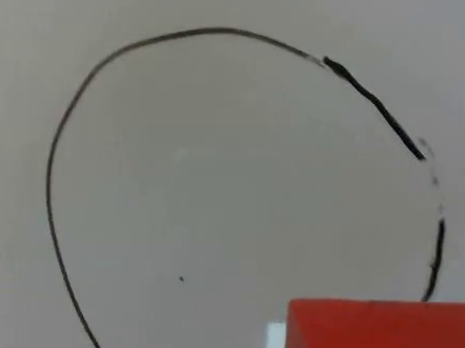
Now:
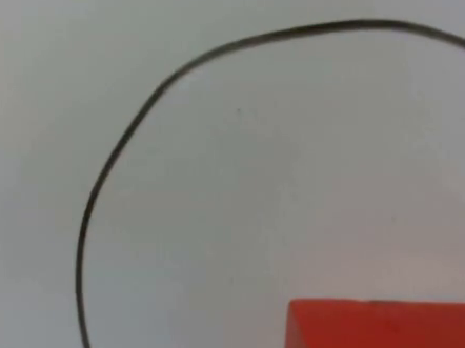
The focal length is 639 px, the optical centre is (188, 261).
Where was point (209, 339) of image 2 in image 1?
[135, 238]
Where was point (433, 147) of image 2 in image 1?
[263, 113]
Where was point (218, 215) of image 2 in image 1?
[137, 158]
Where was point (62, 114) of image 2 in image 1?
[40, 98]
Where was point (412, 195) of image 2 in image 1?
[253, 142]
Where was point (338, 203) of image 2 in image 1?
[209, 148]
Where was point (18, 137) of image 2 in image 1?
[13, 113]
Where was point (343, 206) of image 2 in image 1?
[212, 150]
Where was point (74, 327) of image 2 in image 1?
[49, 233]
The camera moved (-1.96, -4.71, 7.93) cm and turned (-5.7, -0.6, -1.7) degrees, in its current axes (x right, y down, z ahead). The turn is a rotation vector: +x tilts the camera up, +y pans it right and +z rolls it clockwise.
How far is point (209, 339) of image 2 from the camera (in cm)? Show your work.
Same point in image 1: (135, 238)
Lens distortion: small
Corrected for the turn = (135, 238) rotated by (5.7, 0.6, 1.7) degrees = (143, 172)
Disparity in y = 172 - 339 = -167 px
Pixels from centre = 172 - 261 = -89 px
Depth = (focal length * move down - pixels from centre * move ahead) / disparity = (639 * (-4.71) - (-89) * 7.93) / (-167) = (-3009.69 - (-705.77)) / (-167) = -2303.92 / (-167) = 13.8 cm
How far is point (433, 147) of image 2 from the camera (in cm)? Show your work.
Same point in image 1: (263, 113)
Lens distortion: small
Corrected for the turn = (263, 113) rotated by (5.7, 0.6, 1.7) degrees = (277, 46)
Disparity in x = 277 - 433 = -156 px
Pixels from centre = 277 - 188 = 89 px
Depth = (focal length * move right - pixels from centre * move ahead) / disparity = (639 * (-1.96) - 89 * 7.93) / (-156) = (-1252.44 - 705.77) / (-156) = -1958.21 / (-156) = 12.6 cm
